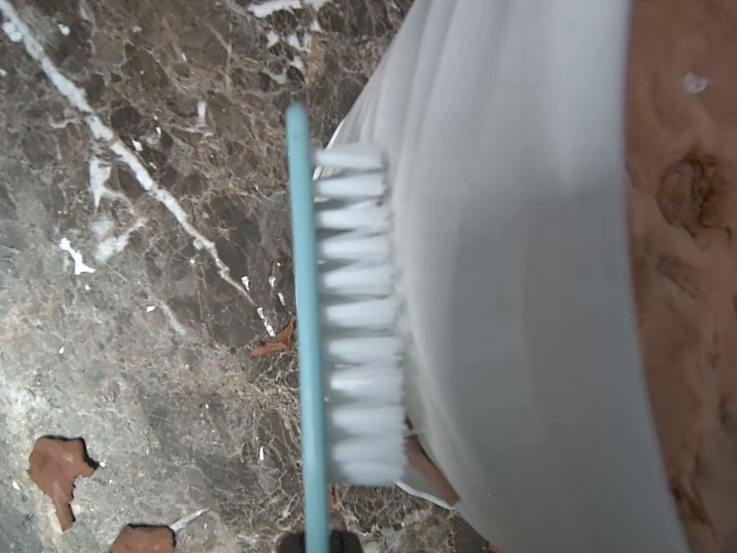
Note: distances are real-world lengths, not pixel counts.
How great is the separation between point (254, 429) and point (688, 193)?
0.598 ft

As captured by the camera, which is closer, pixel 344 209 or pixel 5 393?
pixel 344 209

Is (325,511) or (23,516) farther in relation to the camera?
(23,516)

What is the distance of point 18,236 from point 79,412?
0.257ft

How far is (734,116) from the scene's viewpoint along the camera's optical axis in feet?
0.416

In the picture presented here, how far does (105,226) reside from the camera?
182 millimetres

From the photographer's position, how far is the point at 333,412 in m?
0.078

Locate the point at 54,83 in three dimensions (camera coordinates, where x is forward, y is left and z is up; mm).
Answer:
(179, 142, 81)

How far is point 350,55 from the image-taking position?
0.738 feet

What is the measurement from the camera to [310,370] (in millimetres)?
75

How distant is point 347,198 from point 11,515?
0.207 metres

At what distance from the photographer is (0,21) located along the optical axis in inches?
6.82

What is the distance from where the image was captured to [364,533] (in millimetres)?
214

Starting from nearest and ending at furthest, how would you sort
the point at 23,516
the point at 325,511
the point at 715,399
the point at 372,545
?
the point at 325,511 → the point at 715,399 → the point at 23,516 → the point at 372,545

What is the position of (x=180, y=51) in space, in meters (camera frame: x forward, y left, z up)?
(0.197, 0.090, 0.099)

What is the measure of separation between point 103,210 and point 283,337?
0.328 ft

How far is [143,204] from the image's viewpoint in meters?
0.188
